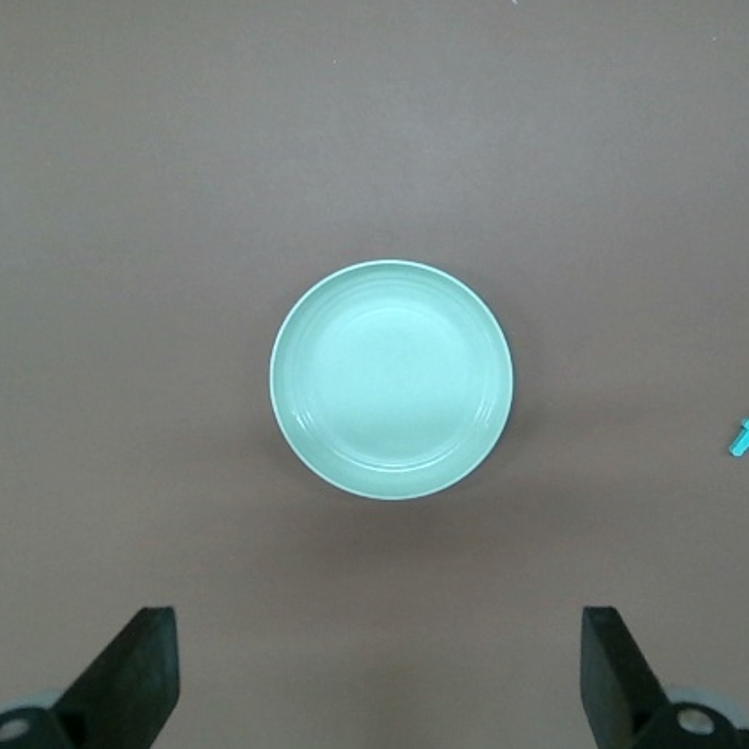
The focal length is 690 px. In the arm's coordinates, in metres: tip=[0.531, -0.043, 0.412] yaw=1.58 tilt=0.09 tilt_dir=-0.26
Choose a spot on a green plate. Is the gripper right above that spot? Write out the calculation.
Green plate: pixel (393, 364)
Going straight down, the gripper lands at: (423, 351)
Error right in the image: about -0.026 m
Error up in the image: about -0.011 m
Image right, in the arm's axes = (cos(yaw), sin(yaw)) = (cos(1.58), sin(1.58)) = (-0.009, 1.000)
Image up, in the arm's axes = (-sin(yaw), cos(yaw)) = (-1.000, -0.009)
Move = error right * image right + error up * image up = -0.026 * (-0.009, 1.000) + (-0.011) * (-1.000, -0.009) = (0.011, -0.026) m
Target = tip + move = (0.531, -0.043) + (0.011, -0.026) = (0.542, -0.069) m
Length of the move = sqrt(0.011^2 + (-0.026)^2) = 0.028 m
Lined up (within 0.02 m)? 0.028 >= 0.02, so no
